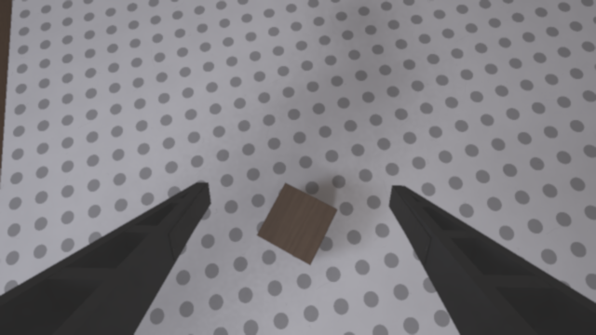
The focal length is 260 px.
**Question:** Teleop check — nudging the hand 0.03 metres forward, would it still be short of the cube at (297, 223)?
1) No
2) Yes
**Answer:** 2

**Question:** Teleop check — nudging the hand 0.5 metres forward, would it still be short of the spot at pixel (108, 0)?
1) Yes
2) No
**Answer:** 2

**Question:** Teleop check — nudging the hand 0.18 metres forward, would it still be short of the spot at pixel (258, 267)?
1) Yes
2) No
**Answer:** 2

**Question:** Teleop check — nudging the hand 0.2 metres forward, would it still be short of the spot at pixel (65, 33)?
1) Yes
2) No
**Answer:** 1

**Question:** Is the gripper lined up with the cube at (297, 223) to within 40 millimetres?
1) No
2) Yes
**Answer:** 1

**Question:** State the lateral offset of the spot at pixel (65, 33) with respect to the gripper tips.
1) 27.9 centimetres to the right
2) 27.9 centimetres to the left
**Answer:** 2

